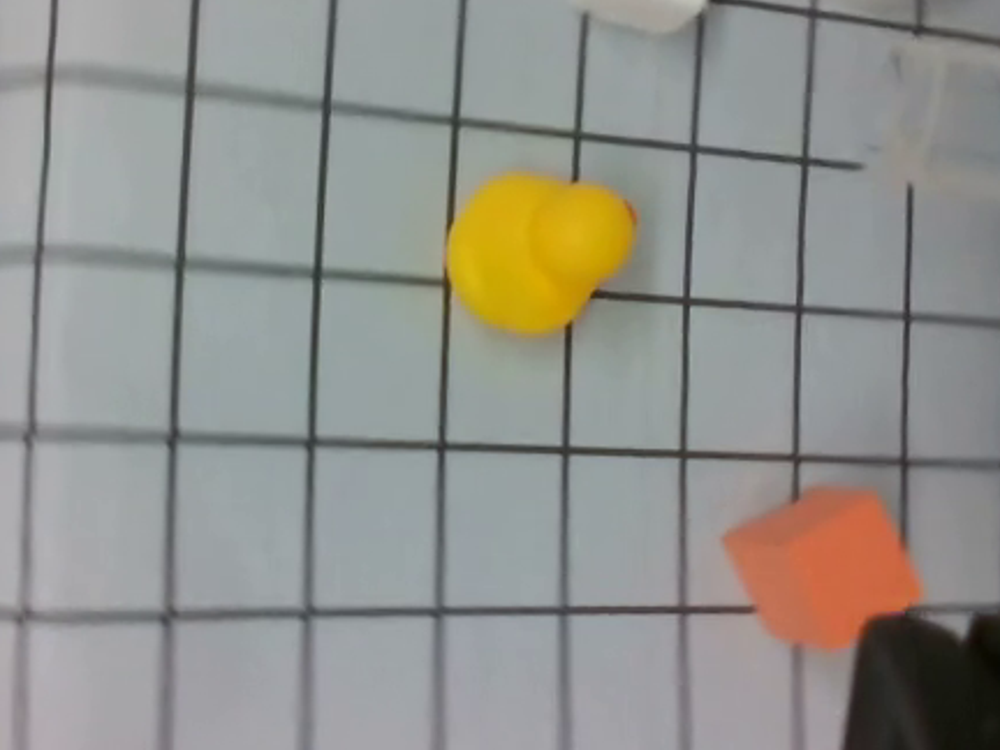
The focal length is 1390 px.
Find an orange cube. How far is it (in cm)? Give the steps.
Location: (822, 563)
Opposite edges: (756, 605), (897, 535)
Apparent span = √((897 − 756)² + (605 − 535)²) = 157 px
True span ≈ 5.6 cm
Depth = focal length × true span / apparent span = 1390 × 5.6 / 157 = 49.6 cm
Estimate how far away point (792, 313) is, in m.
0.528
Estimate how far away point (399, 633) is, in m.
0.474
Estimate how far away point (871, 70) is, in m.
0.542
